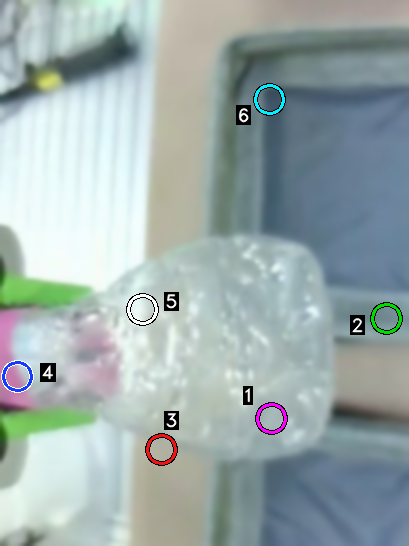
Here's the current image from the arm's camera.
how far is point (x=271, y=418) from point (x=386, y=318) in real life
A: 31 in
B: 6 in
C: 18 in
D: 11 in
C
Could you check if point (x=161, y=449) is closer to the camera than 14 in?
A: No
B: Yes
A
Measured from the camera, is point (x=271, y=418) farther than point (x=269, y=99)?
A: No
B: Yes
A
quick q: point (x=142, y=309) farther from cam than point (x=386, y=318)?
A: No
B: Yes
A
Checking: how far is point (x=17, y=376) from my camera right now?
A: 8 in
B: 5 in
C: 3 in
B
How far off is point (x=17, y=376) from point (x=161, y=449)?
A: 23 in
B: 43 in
A
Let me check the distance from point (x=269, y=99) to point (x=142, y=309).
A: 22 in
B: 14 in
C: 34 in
A
